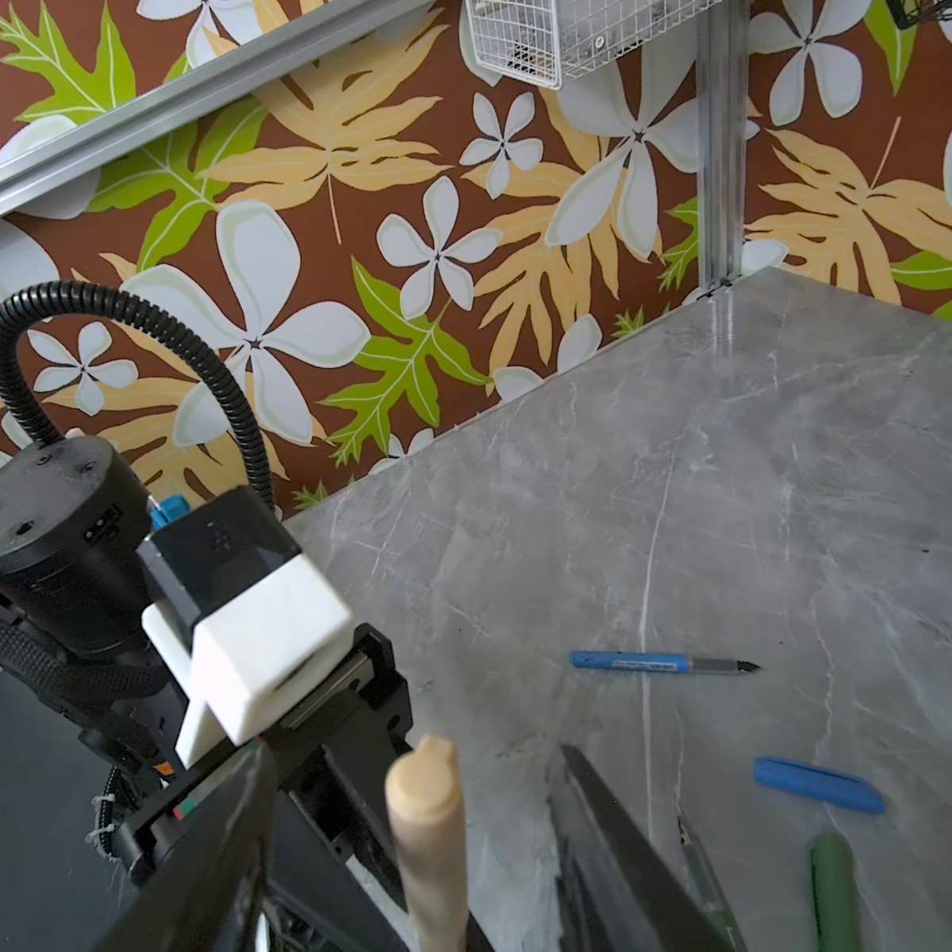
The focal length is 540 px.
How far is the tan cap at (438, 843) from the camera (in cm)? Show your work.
Real size ≈ 1.2 cm
Opposite edges: (395, 850), (466, 840)
Size in pixels = √((466 - 395)² + (850 - 840)²) = 72 px
Depth = focal length · real size / size in pixels = 540 · 1.2 / 72 = 9.0 cm
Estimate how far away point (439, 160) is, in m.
0.574
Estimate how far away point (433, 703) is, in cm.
43.0
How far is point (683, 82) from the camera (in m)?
0.615
